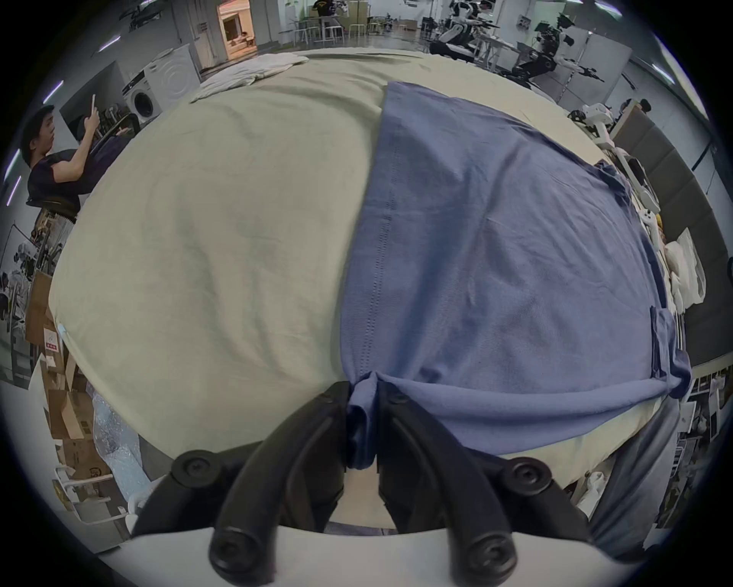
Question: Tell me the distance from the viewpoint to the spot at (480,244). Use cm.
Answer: 13.7 cm

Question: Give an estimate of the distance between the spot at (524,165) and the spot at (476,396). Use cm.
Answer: 25.8 cm

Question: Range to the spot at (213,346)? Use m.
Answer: 0.111 m

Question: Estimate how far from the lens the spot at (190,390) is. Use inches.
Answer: 3.9 in

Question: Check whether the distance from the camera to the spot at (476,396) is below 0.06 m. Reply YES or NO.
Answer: NO

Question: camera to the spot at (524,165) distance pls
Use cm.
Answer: 18.3 cm

